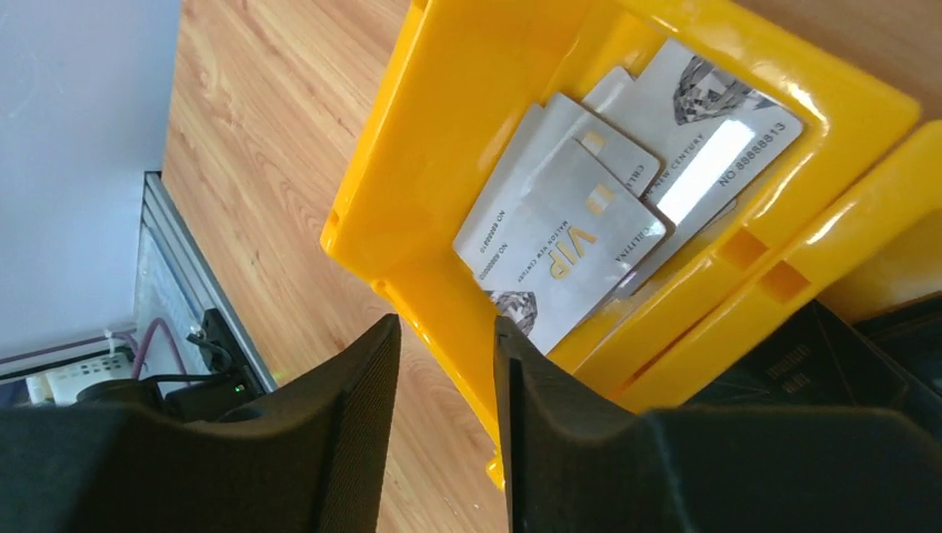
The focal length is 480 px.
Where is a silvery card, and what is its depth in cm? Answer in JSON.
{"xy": [580, 232], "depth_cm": 19.5}
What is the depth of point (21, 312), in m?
0.595
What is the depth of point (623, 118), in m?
0.178
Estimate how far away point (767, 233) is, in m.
0.092
